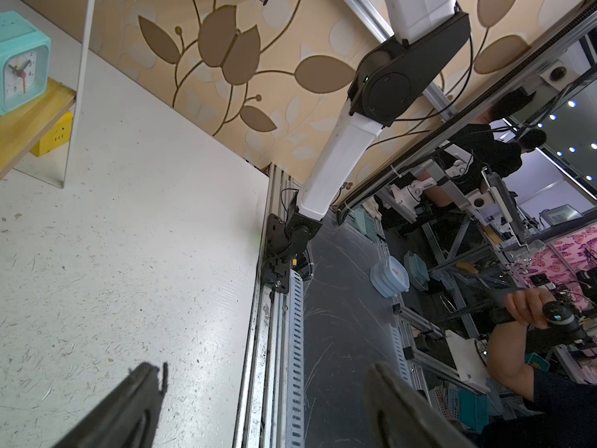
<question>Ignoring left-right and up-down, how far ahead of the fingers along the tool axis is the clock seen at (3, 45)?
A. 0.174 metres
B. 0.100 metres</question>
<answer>A</answer>
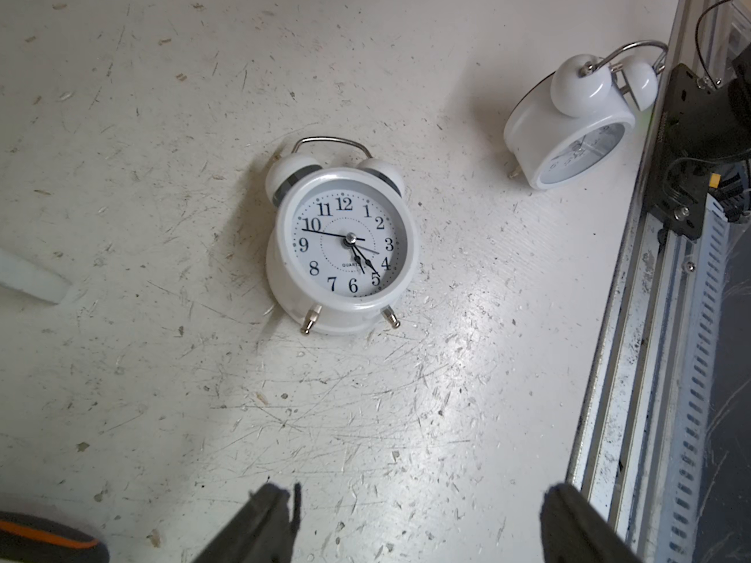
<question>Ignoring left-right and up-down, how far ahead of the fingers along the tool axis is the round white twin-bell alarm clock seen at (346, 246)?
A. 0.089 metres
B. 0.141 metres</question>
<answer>B</answer>
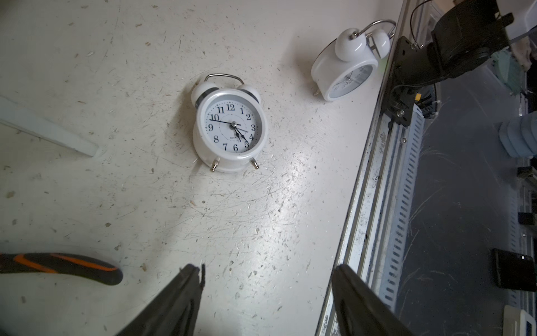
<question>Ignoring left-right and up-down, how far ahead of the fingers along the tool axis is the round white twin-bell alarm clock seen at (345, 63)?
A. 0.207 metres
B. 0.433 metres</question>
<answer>A</answer>
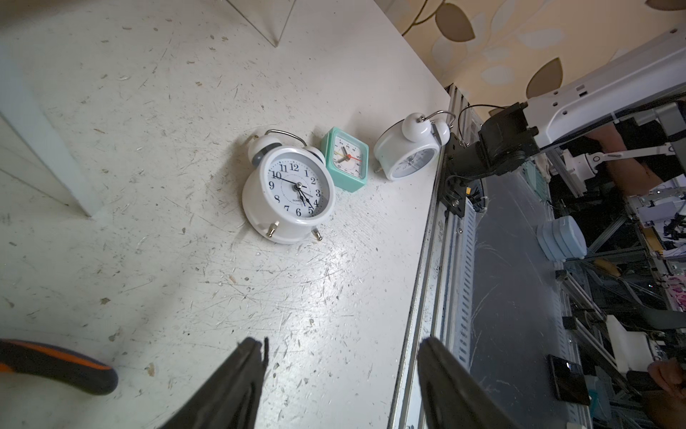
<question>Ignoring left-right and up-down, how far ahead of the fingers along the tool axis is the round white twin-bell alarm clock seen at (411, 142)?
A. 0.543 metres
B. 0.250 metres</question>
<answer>B</answer>
